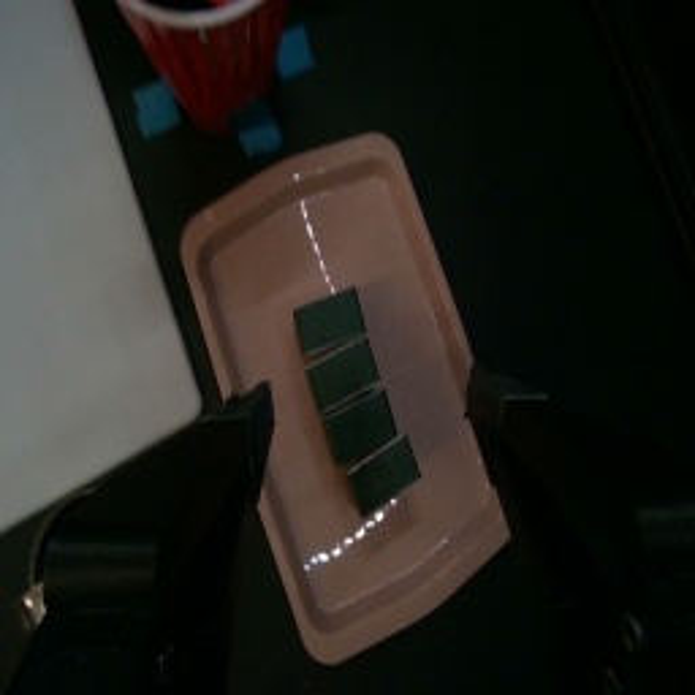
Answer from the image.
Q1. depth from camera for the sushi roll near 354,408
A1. From the viewpoint of this photo, the sushi roll near 354,408 is 0.238 meters away.

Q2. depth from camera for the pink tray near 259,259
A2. From the viewpoint of this photo, the pink tray near 259,259 is 0.279 meters away.

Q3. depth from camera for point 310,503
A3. From the viewpoint of this photo, point 310,503 is 0.264 meters away.

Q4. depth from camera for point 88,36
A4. From the viewpoint of this photo, point 88,36 is 0.280 meters away.

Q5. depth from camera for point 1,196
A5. From the viewpoint of this photo, point 1,196 is 0.257 meters away.

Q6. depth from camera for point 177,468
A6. From the viewpoint of this photo, point 177,468 is 0.091 meters away.

